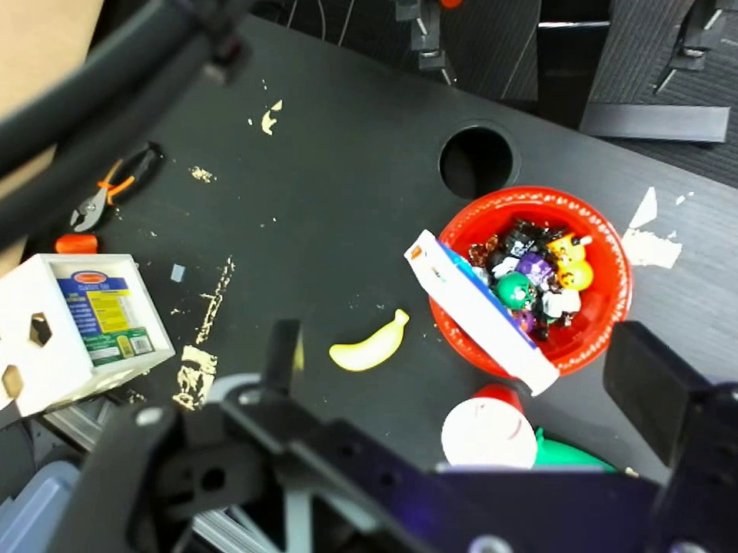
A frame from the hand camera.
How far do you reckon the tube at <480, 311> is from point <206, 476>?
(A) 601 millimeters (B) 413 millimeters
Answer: B
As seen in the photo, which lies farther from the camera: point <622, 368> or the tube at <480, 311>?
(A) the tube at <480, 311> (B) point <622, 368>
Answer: A
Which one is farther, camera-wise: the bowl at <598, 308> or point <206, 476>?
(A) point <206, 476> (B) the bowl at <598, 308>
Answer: B
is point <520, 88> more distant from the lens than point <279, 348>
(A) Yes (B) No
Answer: A
